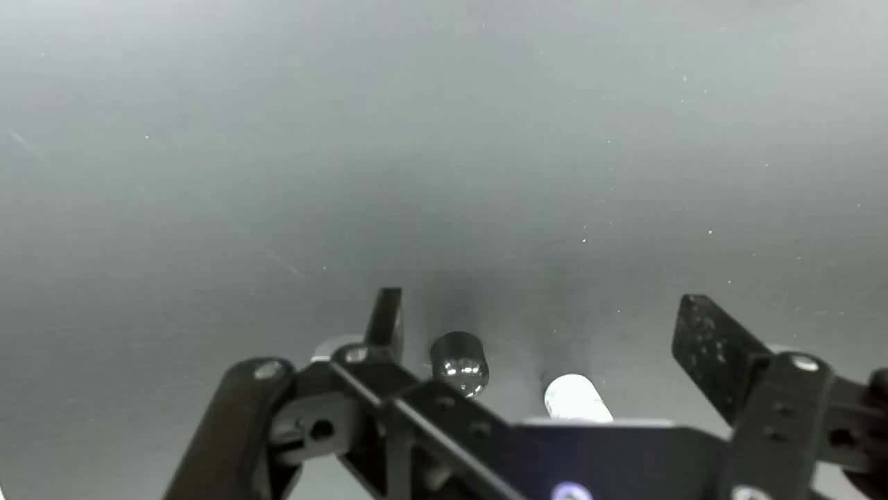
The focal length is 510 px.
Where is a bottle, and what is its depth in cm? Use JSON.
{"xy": [575, 397], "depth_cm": 48.6}
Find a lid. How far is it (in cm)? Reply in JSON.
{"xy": [459, 364], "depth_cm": 45.8}
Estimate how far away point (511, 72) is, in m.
0.415
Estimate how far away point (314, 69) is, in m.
0.401
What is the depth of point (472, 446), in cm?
8.1
